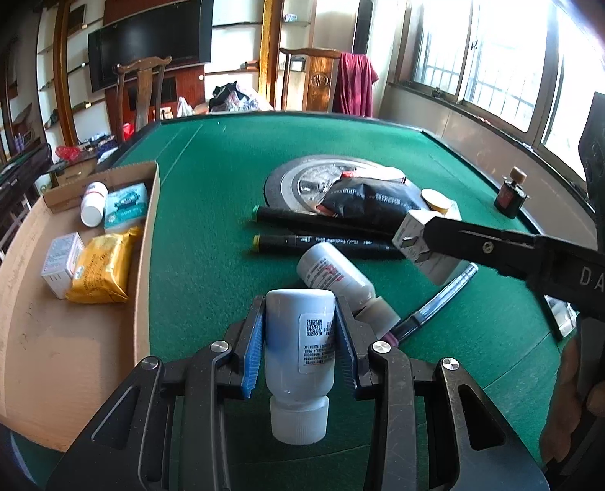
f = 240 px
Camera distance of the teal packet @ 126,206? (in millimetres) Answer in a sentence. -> The camera is separated from the teal packet @ 126,206 by 195 millimeters.
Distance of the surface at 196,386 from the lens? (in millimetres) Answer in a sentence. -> Seen from the camera, the surface at 196,386 lies at a depth of 56 millimeters.
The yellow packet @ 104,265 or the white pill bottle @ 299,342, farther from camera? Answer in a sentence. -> Comparing how far the yellow packet @ 104,265 and the white pill bottle @ 299,342 are from the camera, the farther is the yellow packet.
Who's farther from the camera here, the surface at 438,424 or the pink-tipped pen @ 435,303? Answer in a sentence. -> Of the surface at 438,424 and the pink-tipped pen @ 435,303, the one with the larger depth is the pink-tipped pen @ 435,303.
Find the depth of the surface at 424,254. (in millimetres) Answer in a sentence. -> The estimated depth of the surface at 424,254 from the camera is 119 millimeters.
